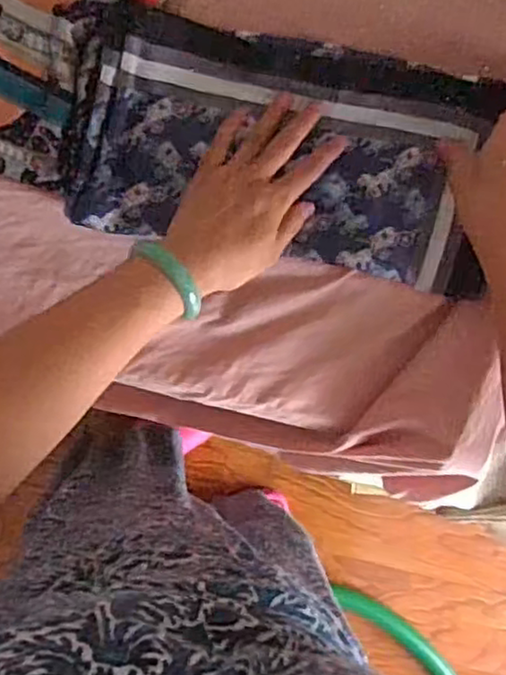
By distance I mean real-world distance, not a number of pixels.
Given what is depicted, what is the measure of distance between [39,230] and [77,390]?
0.670ft

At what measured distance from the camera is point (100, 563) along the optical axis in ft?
1.597

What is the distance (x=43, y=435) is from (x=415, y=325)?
0.316 m

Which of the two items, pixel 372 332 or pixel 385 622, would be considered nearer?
pixel 372 332

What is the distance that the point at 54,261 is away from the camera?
58.0cm

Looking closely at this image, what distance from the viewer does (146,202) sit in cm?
54.5

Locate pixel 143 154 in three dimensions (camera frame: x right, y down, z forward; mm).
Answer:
(-85, -143, 534)

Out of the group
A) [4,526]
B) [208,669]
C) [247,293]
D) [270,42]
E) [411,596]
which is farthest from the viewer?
[411,596]

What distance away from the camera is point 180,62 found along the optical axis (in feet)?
1.724

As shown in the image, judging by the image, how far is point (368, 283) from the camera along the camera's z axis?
58.1 cm

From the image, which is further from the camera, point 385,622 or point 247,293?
point 385,622

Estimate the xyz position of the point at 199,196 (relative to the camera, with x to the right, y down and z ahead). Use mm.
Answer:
(-41, -108, 523)

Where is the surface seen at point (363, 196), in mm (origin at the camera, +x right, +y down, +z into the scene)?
(91, -116, 563)

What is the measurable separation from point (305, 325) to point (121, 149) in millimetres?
214

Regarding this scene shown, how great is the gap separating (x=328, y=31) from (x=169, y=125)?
14.5 cm

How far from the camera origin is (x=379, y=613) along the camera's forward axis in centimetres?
152.5

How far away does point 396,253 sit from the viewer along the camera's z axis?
1.833 ft

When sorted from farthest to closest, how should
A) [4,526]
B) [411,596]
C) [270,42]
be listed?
1. [411,596]
2. [270,42]
3. [4,526]

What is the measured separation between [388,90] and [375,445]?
30.2cm

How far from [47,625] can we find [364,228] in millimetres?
397

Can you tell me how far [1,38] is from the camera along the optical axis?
20.11 inches

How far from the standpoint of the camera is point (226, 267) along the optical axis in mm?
515

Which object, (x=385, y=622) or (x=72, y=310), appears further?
(x=385, y=622)
